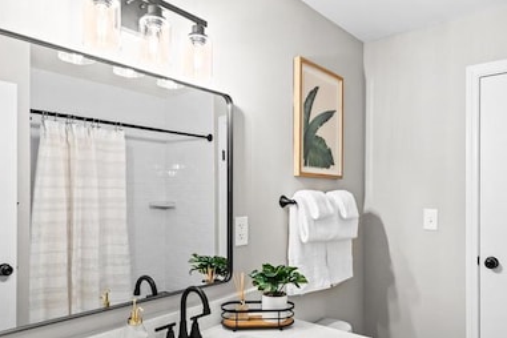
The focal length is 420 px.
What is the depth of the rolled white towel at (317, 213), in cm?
191.6
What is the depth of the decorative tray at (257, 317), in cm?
154.3
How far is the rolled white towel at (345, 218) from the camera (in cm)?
210.8
